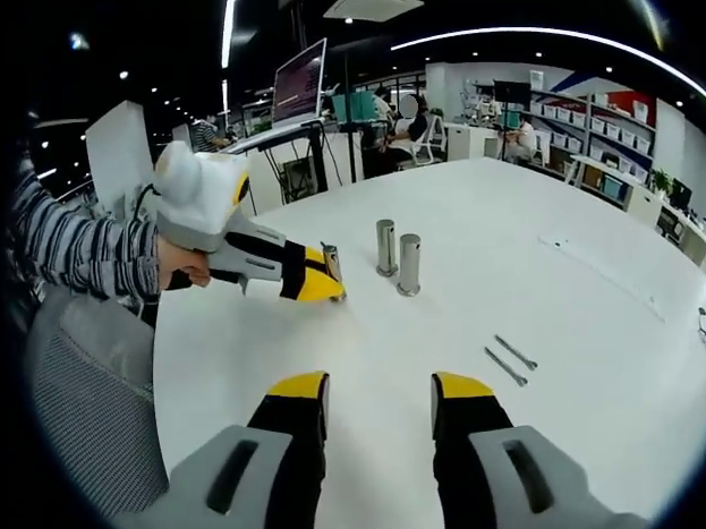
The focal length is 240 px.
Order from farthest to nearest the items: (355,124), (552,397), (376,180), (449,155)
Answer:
(449,155), (355,124), (376,180), (552,397)

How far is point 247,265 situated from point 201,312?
152 mm

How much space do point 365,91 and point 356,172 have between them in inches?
32.45

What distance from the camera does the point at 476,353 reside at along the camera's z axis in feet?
0.587

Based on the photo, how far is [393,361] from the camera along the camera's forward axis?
0.188m

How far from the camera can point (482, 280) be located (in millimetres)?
254

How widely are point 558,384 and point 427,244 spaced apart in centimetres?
25.0

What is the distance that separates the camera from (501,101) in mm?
2436

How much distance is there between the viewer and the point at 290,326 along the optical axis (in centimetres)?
23.3

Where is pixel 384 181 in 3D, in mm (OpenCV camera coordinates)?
(80, -214, 592)

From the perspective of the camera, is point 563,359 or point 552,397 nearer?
point 552,397

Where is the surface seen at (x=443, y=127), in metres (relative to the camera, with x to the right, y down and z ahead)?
(1.282, -2.003, 2.892)

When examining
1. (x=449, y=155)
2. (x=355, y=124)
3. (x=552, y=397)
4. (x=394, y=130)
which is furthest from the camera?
(x=449, y=155)

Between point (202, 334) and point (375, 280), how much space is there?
21.7cm

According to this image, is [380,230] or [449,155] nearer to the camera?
[380,230]

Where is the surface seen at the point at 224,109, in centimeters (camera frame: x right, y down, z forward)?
(-261.7, -310.5, 355.3)

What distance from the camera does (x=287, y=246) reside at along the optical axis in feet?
0.762

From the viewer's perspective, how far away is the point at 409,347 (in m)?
0.198

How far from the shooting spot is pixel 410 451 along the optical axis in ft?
0.405

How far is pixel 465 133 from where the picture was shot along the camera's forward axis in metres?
2.656

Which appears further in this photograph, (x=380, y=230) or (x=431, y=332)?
(x=380, y=230)

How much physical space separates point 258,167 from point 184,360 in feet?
6.244

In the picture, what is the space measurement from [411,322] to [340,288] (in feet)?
0.250
